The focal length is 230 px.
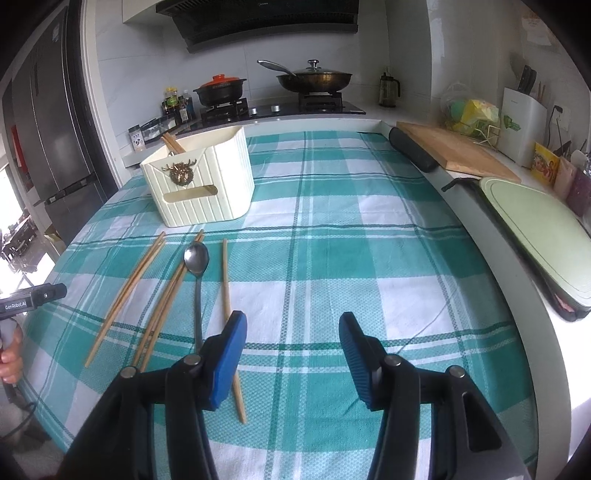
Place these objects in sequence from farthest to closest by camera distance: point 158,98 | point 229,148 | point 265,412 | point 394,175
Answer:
point 158,98 > point 394,175 > point 229,148 > point 265,412

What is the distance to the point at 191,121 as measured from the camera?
40.35 inches

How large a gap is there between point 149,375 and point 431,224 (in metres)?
0.37

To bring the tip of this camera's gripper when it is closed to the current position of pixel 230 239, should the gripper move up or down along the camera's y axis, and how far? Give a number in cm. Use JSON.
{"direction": "up", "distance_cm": 5.9}

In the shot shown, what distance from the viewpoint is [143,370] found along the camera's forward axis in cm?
17.6

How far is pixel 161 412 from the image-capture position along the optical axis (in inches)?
5.77

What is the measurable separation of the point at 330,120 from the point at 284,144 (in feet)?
0.61

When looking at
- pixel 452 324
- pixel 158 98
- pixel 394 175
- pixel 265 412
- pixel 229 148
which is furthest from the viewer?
pixel 158 98

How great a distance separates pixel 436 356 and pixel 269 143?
66.5cm

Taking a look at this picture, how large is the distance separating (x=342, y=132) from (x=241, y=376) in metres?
0.72

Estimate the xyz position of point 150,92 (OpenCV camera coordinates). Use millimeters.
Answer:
(-745, -857, 782)

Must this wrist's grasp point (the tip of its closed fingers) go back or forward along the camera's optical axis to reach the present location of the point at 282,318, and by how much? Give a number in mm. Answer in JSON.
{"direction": "forward", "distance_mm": 90}

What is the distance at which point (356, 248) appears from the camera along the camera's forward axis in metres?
0.28

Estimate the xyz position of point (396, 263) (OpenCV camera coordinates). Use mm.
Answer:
(126, 10, 253)

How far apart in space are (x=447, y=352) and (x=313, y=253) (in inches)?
7.58

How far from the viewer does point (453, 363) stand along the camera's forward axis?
155mm

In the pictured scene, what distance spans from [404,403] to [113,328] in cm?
31.5

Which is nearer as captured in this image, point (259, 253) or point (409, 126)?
point (259, 253)

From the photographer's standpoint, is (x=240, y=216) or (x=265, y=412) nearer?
(x=265, y=412)

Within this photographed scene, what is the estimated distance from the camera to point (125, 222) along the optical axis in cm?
39.9

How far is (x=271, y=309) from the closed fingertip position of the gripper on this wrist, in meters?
0.10

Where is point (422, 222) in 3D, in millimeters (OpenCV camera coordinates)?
(201, -51, 305)

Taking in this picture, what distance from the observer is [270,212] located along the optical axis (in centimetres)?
35.3

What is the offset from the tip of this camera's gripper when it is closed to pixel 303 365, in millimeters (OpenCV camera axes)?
(9, 60, 53)

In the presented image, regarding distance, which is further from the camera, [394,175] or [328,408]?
[394,175]

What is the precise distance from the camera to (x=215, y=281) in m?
0.26

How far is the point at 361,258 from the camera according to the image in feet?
0.87
